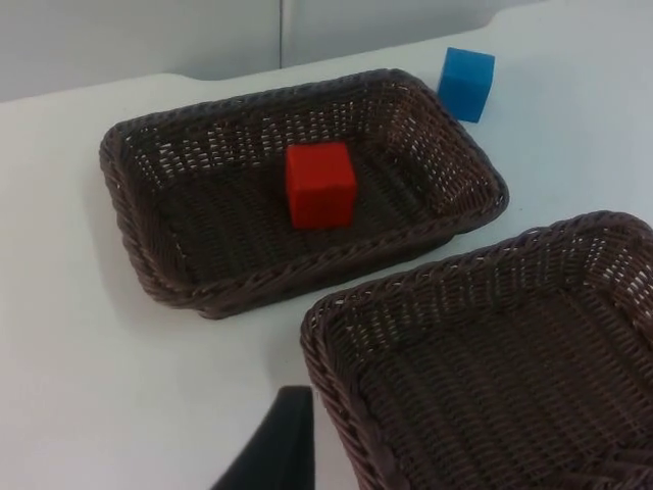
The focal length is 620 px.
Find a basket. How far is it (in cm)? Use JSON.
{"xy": [194, 174], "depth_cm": 54.6}
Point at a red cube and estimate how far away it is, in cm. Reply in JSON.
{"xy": [320, 179], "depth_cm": 48.7}
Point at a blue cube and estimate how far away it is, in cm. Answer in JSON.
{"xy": [467, 71], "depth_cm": 62.2}
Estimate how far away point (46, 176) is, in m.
0.560
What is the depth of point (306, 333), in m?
0.412
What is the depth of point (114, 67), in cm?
63.5
